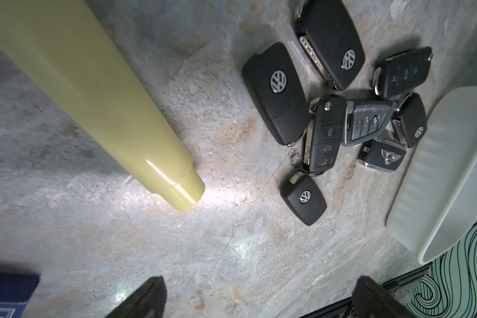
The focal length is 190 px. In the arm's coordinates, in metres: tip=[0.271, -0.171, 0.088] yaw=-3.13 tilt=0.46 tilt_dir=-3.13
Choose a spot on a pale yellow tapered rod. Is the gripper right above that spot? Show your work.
Pale yellow tapered rod: pixel (51, 36)
Spot straight below the gripper: (214, 199)
Error right in the picture: about -0.055 m
Error up in the picture: about 0.099 m
Picture right, in the arm's axes = (cos(yaw), sin(yaw)) = (cos(-3.13), sin(-3.13)) = (-1.000, -0.012)
Picture up, in the arm's axes = (-sin(yaw), cos(yaw)) = (0.012, -1.000)
Move = error right * picture right + error up * picture up = -0.055 * (-1.000, -0.012) + 0.099 * (0.012, -1.000) = (0.056, -0.098) m
New position = tip + move = (0.271, -0.171) + (0.056, -0.098) = (0.327, -0.269) m
Length of the move = sqrt(0.056^2 + (-0.098)^2) = 0.113 m
Lined up (within 0.02 m)? 0.113 >= 0.02, so no
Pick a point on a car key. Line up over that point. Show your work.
Car key: pixel (270, 74)
Spot straight below the gripper: (214, 199)
Error right in the picture: about 0.040 m
Error up in the picture: about 0.087 m
Picture right, in the arm's axes = (cos(yaw), sin(yaw)) = (cos(-3.13), sin(-3.13)) = (-1.000, -0.012)
Picture up, in the arm's axes = (-sin(yaw), cos(yaw)) = (0.012, -1.000)
Move = error right * picture right + error up * picture up = 0.040 * (-1.000, -0.012) + 0.087 * (0.012, -1.000) = (-0.039, -0.087) m
New position = tip + move = (0.271, -0.171) + (-0.039, -0.087) = (0.232, -0.258) m
Length of the move = sqrt((-0.039)^2 + (-0.087)^2) = 0.095 m
Lined up before the move (within 0.02 m)? 0.095 >= 0.02, so no
